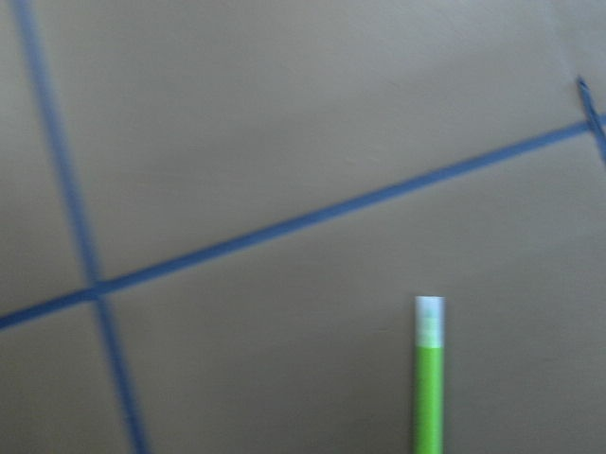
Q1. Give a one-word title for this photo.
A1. Lines

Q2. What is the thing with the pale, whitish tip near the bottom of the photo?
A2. It's a thin, bright green stick-like object, though it isn't clear exactly what it is.

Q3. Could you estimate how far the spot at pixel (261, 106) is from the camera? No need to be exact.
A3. 35 centimetres

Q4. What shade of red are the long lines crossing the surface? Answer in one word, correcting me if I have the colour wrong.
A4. Blue

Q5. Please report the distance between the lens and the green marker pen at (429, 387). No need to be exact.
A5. 33 centimetres

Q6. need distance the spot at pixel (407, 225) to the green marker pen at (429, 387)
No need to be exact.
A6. 12 centimetres

